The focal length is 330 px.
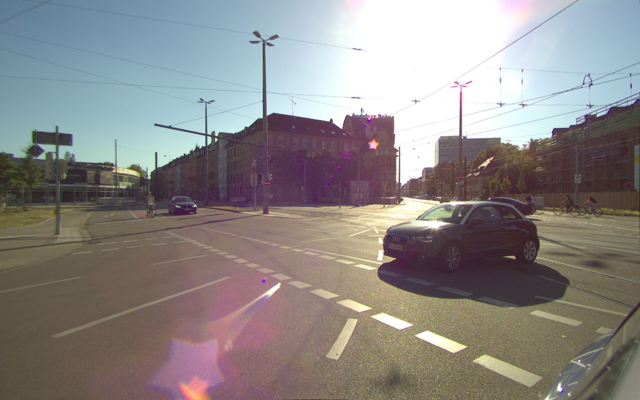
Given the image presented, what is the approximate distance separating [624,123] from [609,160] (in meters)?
5.25

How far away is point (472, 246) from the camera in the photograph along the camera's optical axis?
6924 mm

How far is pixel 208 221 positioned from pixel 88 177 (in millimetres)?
55022

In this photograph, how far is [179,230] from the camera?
14.9 meters

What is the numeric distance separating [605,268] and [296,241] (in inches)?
303

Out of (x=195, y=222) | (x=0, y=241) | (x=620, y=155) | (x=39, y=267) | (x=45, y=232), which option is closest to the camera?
(x=39, y=267)

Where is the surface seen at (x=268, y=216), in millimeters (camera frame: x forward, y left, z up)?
(22353, 3224, -1319)

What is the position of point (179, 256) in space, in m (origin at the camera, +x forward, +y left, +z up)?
(8.38, 3.45, -1.46)

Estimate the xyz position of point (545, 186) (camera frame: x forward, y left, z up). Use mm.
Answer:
(64566, -44812, 1804)

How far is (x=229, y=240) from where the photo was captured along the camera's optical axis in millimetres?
11415

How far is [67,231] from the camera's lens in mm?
15029

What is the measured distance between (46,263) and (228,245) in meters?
4.36

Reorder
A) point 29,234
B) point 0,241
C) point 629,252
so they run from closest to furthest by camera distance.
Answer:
point 629,252
point 0,241
point 29,234

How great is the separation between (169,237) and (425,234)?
9.84 meters

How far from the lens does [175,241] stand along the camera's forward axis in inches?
444

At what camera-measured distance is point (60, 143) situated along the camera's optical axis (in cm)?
1436

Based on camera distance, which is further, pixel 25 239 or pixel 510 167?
pixel 510 167

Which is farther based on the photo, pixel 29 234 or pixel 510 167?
pixel 510 167

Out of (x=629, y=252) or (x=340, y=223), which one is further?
(x=340, y=223)

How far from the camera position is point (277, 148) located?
71869 millimetres

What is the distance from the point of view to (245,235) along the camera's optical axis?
41.8 feet

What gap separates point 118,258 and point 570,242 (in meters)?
13.2

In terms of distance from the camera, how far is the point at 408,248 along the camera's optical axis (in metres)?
6.87
